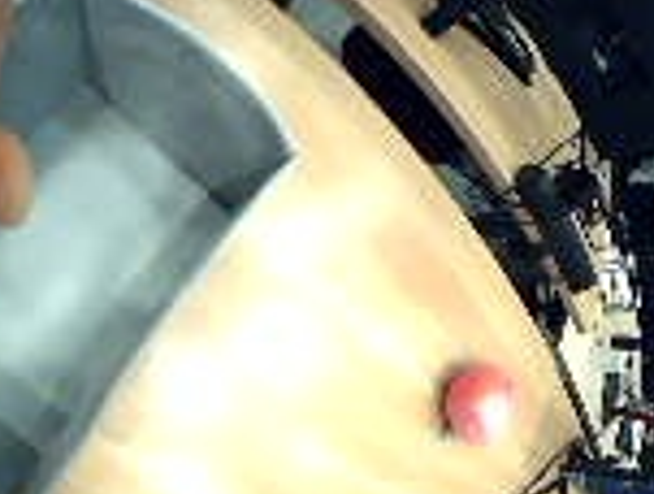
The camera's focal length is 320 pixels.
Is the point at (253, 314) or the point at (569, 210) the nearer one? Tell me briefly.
It's the point at (253, 314).
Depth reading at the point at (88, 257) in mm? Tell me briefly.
I'd say 255 mm.
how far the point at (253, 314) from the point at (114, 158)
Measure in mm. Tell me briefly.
approx 216 mm
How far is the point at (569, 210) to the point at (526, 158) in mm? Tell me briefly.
Roughly 137 mm.
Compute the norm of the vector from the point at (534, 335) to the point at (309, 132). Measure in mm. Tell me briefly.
Just about 615 mm.
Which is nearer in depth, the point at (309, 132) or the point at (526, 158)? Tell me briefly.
The point at (309, 132), by the look of it.
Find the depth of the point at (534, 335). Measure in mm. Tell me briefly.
617 mm.
